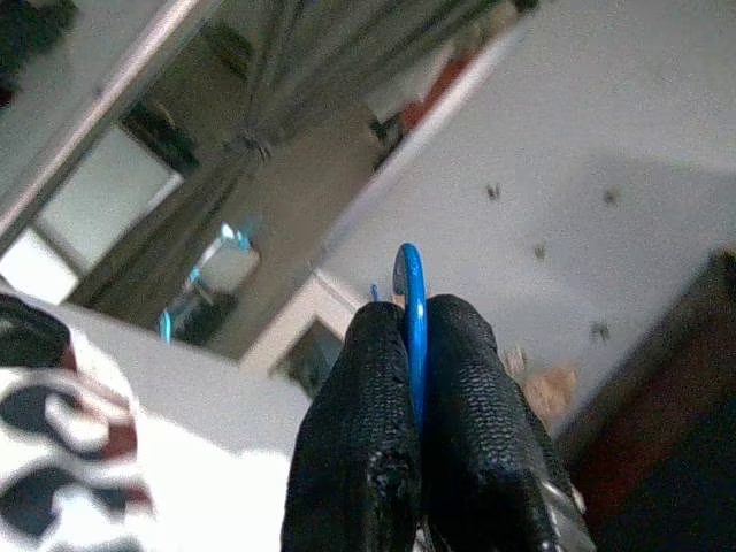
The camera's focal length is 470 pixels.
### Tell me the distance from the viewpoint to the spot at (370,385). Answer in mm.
Somewhere near 64 mm.

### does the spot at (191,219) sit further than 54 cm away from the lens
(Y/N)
Y

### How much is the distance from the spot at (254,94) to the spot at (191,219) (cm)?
Approximately 41.2 cm.

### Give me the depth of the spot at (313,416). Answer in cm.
The spot at (313,416) sits about 6.4 cm away.

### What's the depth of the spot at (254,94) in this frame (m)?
1.360 m from the camera.

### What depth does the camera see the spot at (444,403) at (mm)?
Maybe 65 mm.

